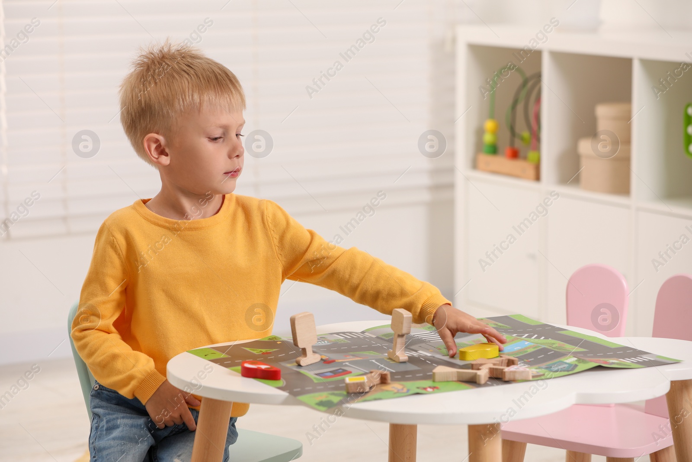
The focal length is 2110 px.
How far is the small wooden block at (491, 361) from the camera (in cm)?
271.8
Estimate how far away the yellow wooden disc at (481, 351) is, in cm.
276.6
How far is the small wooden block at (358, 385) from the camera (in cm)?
262.3
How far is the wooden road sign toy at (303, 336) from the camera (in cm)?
276.6
